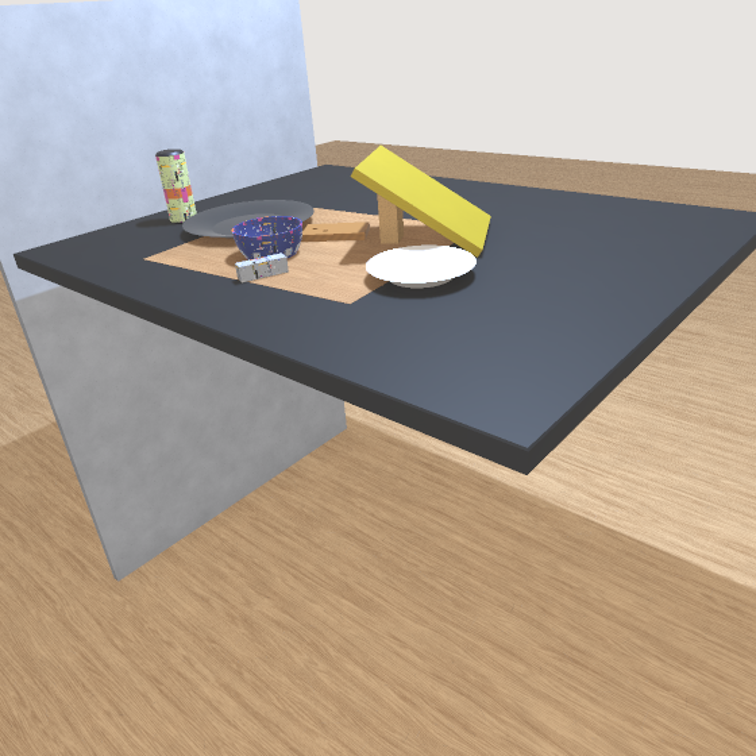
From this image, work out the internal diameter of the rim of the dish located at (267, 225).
107 millimeters
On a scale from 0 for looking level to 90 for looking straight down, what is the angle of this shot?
29 degrees
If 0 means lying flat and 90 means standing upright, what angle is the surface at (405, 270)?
2 degrees
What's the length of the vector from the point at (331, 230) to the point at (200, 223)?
278 millimeters
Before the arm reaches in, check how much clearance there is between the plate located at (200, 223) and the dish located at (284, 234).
12 millimeters
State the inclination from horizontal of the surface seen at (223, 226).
2 degrees
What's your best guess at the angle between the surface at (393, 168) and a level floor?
34 degrees
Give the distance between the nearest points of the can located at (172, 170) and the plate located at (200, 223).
15 millimeters
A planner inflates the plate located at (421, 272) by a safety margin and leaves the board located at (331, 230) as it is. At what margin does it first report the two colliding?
129 millimeters
